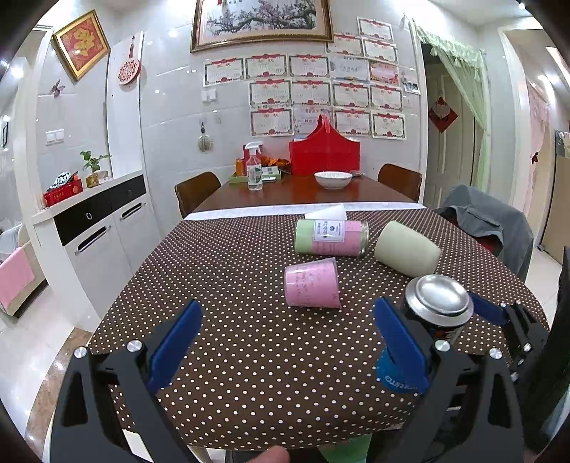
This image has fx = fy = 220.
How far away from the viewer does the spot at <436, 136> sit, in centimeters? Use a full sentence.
The range from the camera to the spot at <436, 136> is 184.6 centimeters.
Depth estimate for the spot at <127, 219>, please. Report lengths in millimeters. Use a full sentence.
The distance between the lens and the spot at <127, 219> is 1162 millimeters.
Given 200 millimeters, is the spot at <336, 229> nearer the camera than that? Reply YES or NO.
NO.
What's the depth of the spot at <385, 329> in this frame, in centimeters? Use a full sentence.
The camera is separated from the spot at <385, 329> by 9.7 centimeters.
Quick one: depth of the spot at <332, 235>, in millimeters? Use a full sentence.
The spot at <332, 235> appears at a camera distance of 381 millimeters.
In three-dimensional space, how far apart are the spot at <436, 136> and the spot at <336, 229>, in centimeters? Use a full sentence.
Taking depth into account, the spot at <436, 136> and the spot at <336, 229> are 243.6 centimeters apart.
